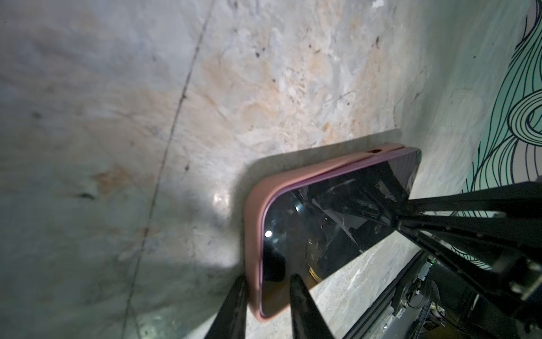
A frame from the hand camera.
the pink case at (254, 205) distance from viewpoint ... 0.076 meters
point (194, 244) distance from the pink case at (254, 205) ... 0.027 meters
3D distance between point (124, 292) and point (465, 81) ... 0.365 meters
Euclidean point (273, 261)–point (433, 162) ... 0.276 meters
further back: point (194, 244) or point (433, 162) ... point (433, 162)
